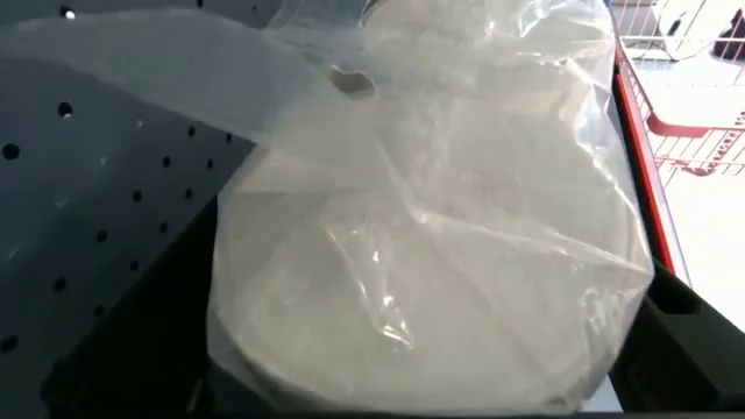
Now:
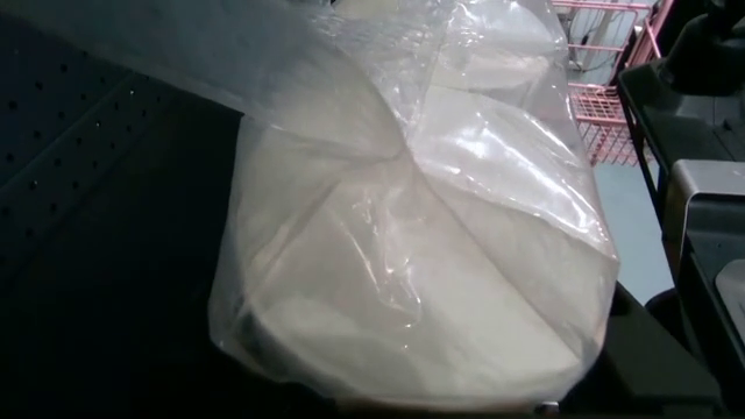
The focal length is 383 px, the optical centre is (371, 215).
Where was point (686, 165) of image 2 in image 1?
out of view
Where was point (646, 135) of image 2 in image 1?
out of view
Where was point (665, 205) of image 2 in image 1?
out of view
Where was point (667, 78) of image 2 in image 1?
out of view
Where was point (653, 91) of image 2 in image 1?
out of view
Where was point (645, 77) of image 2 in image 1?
out of view
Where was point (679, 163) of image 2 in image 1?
out of view
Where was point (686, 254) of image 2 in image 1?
out of view
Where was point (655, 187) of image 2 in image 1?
out of view
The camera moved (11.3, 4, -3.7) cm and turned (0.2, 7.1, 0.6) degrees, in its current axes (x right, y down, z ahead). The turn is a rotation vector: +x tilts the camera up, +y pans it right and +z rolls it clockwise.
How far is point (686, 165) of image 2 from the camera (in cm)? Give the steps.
Match in image 1: out of view, so can't triangulate
Estimated depth ≈ 41.5 cm
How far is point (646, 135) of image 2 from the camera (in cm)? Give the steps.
Match in image 1: out of view, so can't triangulate
Estimated depth ≈ 46.4 cm
